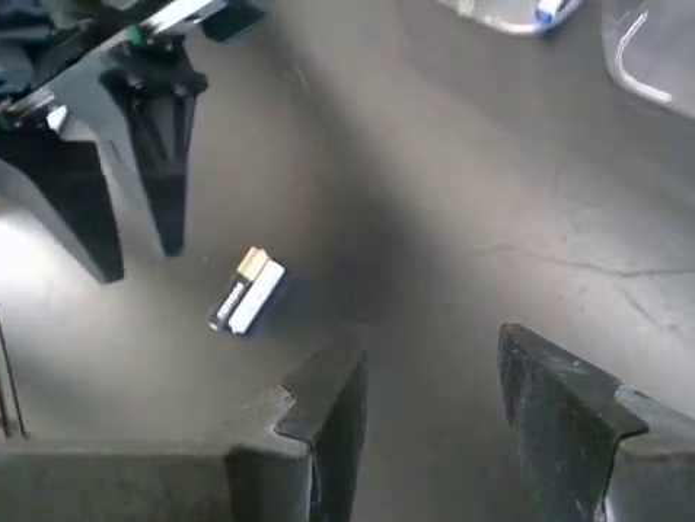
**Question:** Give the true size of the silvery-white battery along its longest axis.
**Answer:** 47 mm

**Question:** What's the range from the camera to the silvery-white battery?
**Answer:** 259 mm

